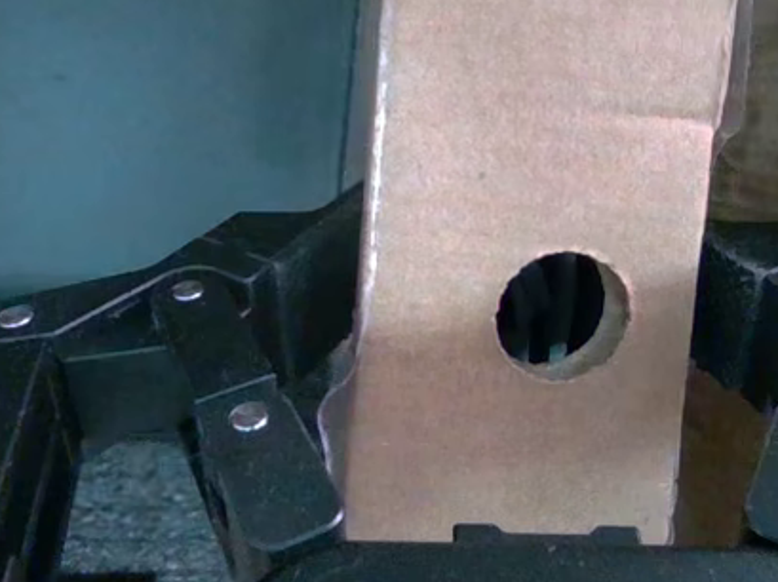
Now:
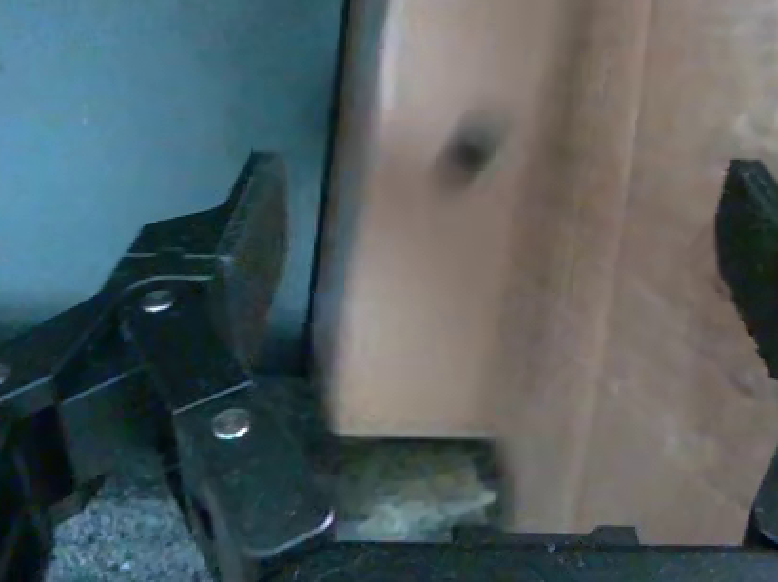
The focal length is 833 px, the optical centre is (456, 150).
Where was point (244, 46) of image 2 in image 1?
[269, 54]
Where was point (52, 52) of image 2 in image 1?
[106, 63]
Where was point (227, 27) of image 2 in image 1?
[254, 38]
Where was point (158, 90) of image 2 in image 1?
[197, 94]
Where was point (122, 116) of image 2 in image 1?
[166, 117]
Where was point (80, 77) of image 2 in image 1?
[130, 84]
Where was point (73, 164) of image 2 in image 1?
[125, 159]
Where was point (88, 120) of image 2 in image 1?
[137, 121]
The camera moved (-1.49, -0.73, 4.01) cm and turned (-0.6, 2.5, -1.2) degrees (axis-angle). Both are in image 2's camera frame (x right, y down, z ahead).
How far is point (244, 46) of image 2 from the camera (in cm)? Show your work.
In image 1: (269, 54)
Lens distortion: small
Without the rotation = (269, 54) rotated by (0.6, -2.5, 1.2) degrees = (232, 40)
Parallax in x = 232 - 244 = -12 px
Pixels from centre = 232 - 456 = -224 px
Depth = (focal length × move right - pixels from centre × move ahead) / parallax = (833 × (-1.49) - (-224) × 4.01) / (-12) = (-1241.17 - (-898.24)) / (-12) = -342.93 / (-12) = 28.6 cm
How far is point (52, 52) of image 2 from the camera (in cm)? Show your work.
In image 1: (106, 63)
Lens distortion: small
Without the rotation = (106, 63) rotated by (0.6, -2.5, 1.2) degrees = (64, 45)
Parallax in x = 64 - 52 = 12 px
Pixels from centre = 64 - 456 = -392 px
Depth = (focal length × move right - pixels from centre × move ahead) / parallax = (833 × (-1.49) - (-392) × 4.01) / 12 = (-1241.17 - (-1571.92)) / 12 = 330.75 / 12 = 27.6 cm
